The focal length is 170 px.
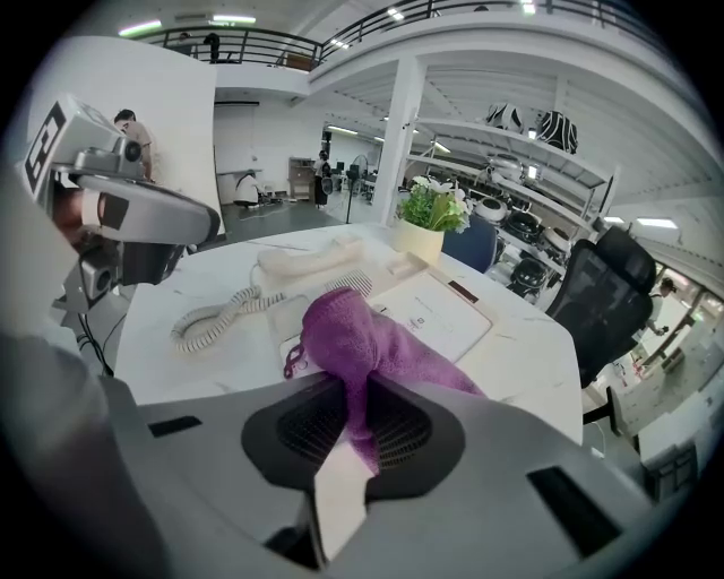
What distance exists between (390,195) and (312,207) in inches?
103.96

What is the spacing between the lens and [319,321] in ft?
0.352

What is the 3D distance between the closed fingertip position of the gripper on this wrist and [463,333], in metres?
0.111

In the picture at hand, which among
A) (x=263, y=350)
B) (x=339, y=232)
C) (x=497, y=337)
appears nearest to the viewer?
(x=263, y=350)

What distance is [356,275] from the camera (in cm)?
21.3

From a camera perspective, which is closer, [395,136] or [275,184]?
[395,136]

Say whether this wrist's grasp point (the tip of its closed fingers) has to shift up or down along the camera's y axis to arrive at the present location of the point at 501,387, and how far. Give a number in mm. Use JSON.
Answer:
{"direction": "down", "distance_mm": 72}

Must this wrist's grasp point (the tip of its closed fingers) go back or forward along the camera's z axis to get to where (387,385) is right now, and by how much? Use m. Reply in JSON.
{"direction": "back", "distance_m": 0.025}

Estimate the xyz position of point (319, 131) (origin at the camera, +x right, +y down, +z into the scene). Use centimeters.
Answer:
(-113.4, -435.8, 373.7)

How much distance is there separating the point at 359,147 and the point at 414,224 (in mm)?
6071

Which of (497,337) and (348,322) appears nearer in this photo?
(348,322)

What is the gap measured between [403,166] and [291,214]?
7.978ft

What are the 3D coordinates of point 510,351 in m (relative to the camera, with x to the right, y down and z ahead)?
(0.233, 0.099, 0.204)

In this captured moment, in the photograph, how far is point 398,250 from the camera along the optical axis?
16.49 inches

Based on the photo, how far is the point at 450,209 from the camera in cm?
29.7

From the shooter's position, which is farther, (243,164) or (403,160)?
(243,164)

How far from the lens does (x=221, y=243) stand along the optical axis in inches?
72.17

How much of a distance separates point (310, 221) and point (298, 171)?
7.859ft

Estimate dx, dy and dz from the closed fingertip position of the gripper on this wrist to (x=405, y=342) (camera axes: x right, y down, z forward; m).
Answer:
(0.039, -0.015, 0.007)

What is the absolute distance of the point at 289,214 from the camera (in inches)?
125.74

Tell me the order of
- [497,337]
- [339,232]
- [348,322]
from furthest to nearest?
1. [339,232]
2. [497,337]
3. [348,322]

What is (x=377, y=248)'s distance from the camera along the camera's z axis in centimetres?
42.1

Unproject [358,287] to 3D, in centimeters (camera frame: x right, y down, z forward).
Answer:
(-0.2, 0.1, 19.6)

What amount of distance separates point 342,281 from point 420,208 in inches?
10.74

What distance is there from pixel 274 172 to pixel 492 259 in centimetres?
505.0

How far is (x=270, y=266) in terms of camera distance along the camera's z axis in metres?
0.229

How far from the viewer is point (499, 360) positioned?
0.191 meters
